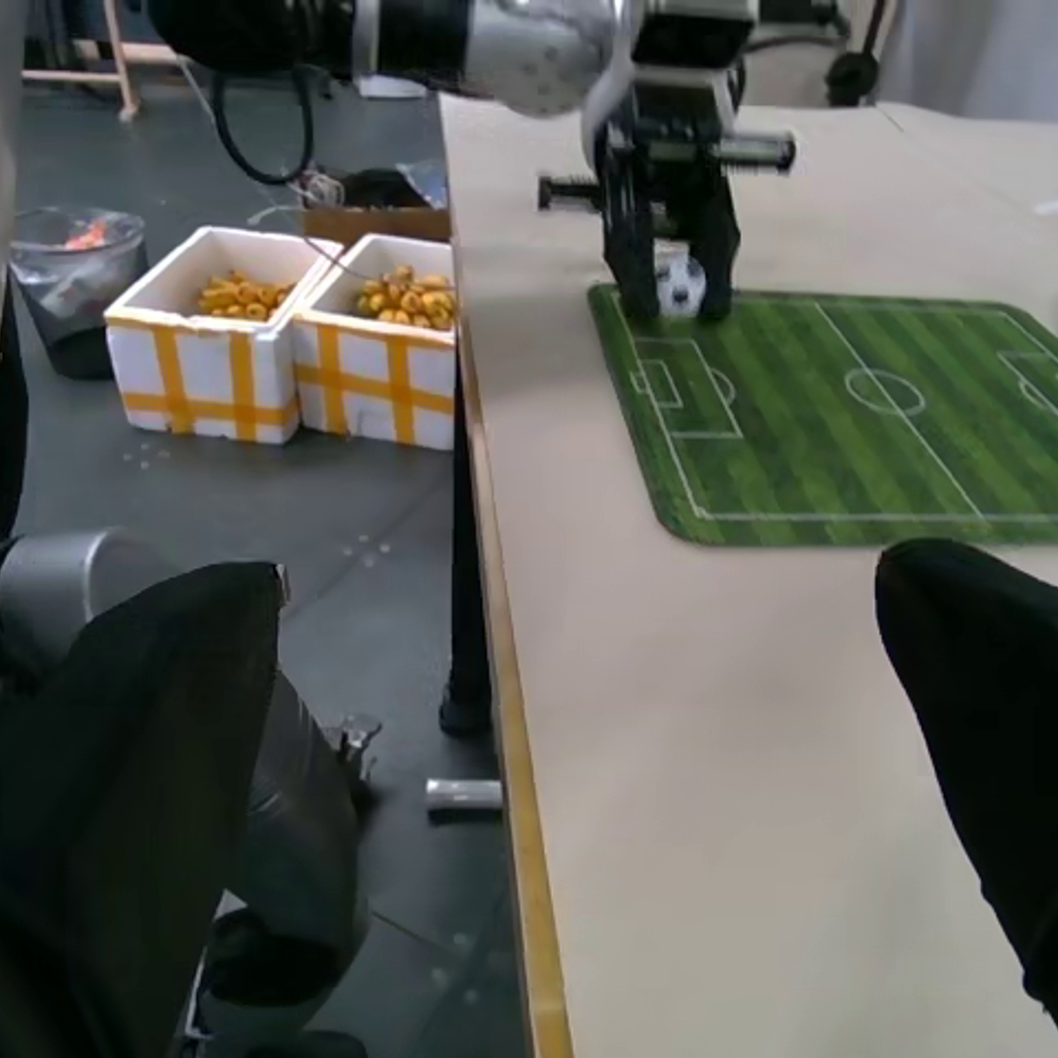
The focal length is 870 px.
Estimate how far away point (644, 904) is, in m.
0.178
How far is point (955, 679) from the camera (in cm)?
8.4
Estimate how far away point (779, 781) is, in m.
0.205
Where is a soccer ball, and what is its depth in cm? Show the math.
Position in the image: (679, 274)
Endpoints: (681, 256), (681, 316)
Apparent size = 316 - 256 = 60 px
Actual size: about 2.7 cm
Depth = focal length * actual size / apparent size = 870 * 2.7 / 60 = 39.1 cm
